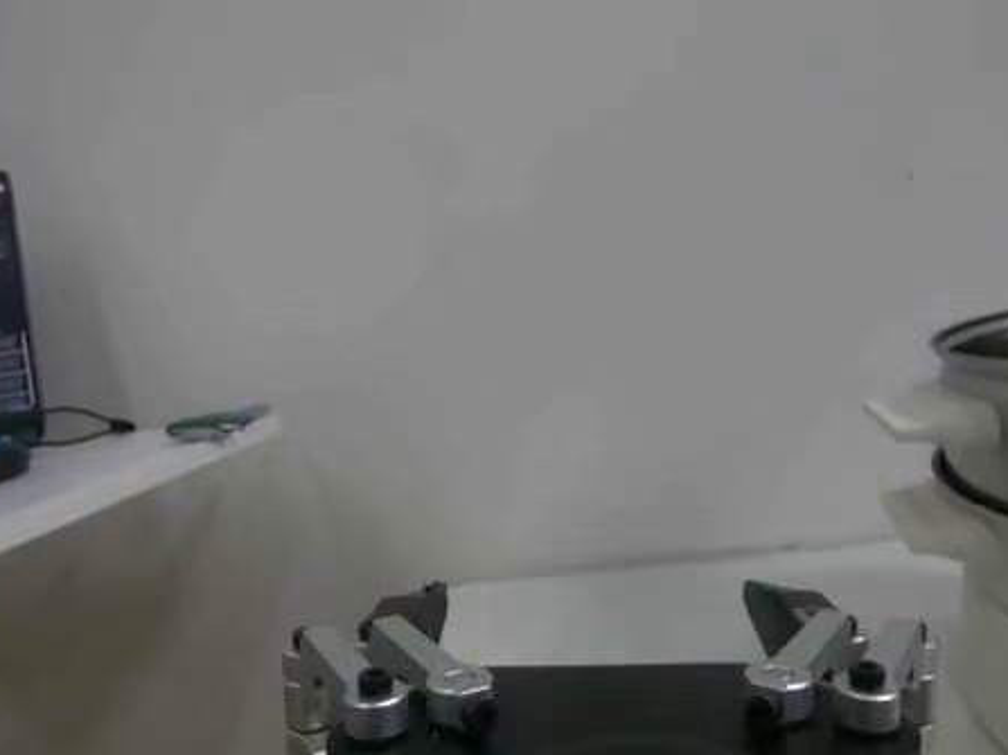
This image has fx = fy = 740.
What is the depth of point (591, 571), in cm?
73.9
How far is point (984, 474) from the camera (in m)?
0.363
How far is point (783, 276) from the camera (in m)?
0.663
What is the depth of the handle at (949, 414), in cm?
36.7
